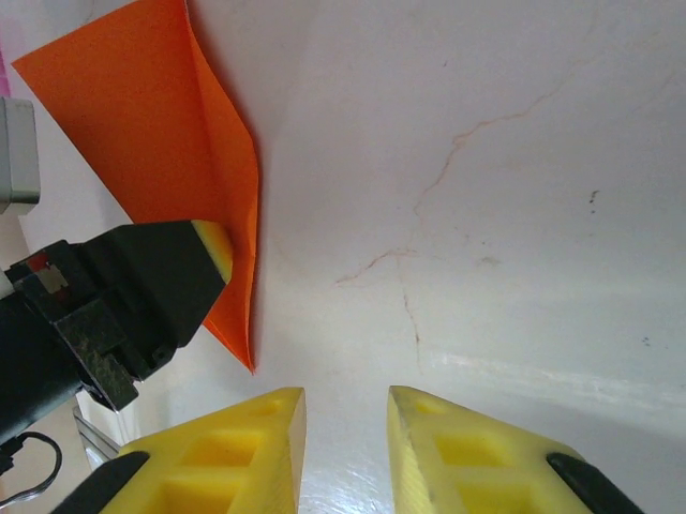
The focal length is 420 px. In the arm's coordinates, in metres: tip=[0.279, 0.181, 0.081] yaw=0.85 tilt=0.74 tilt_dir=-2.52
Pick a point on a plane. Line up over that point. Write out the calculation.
Plane: at (161, 129)
Spot straight below the gripper: (482, 309)
Error right in the image ≈ -0.167 m
Error up in the image ≈ 0.057 m
Image right, in the arm's axes = (cos(yaw), sin(yaw)) = (cos(0.85), sin(0.85)) = (0.660, 0.751)
Image up, in the arm's axes = (-sin(yaw), cos(yaw)) = (-0.751, 0.660)
Move = error right × image right + error up × image up = -0.167 × (0.660, 0.751) + 0.057 × (-0.751, 0.660) = (-0.153, -0.088) m
Goal = tip + move = (0.279, 0.181) + (-0.153, -0.088) = (0.126, 0.093) m
Distance to move = √((-0.153)² + (-0.088)²) = 0.177 m
Already lined up (within 0.02 m)? 0.177 ≥ 0.02, so no
